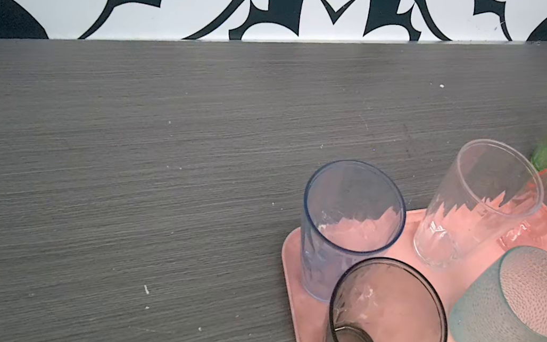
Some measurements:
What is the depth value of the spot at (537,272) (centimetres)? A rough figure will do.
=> 27 centimetres
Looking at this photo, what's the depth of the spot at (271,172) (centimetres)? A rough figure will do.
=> 47 centimetres
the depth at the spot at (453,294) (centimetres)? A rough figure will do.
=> 38 centimetres
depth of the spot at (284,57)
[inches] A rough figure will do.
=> 24 inches
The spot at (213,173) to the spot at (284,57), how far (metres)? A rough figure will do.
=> 0.24 metres
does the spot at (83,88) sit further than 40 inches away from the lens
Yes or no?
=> no
